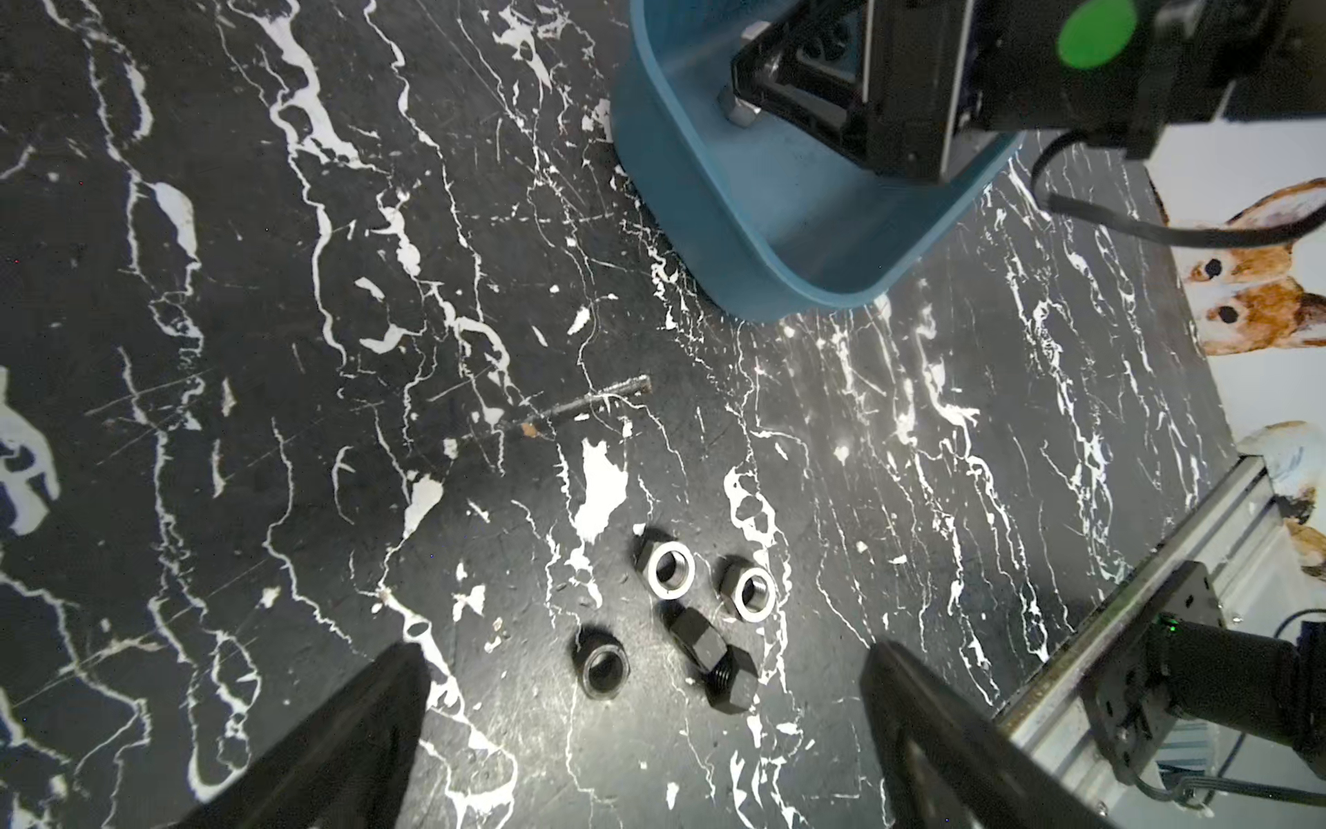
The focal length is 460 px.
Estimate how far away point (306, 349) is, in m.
0.175
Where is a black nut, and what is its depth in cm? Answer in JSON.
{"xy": [697, 637], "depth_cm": 19.8}
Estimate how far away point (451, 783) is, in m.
0.175
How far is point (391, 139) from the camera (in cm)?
19.6
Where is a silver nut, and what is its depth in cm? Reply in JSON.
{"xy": [748, 591], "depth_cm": 23.3}
